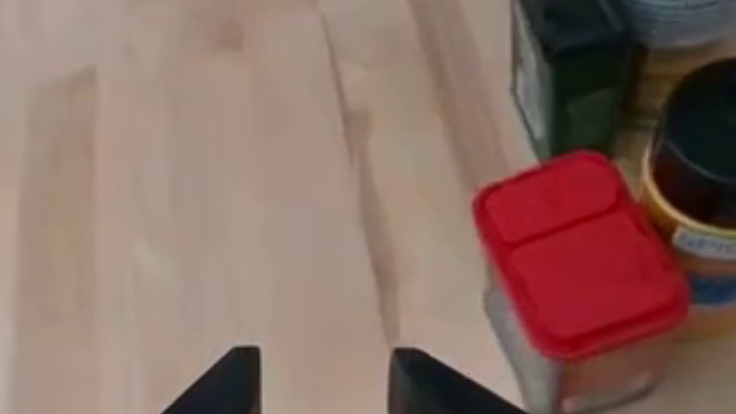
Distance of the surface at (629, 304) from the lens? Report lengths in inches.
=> I'd say 9.0in.
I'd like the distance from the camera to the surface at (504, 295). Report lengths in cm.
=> It's about 24.9cm away.
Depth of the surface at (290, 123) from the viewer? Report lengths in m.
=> 0.394m or so.
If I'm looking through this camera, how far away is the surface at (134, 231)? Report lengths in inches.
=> Its depth is about 14.8in.
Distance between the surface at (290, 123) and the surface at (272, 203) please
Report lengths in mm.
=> Roughly 49mm in a straight line.
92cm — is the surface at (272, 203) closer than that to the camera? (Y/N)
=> Y
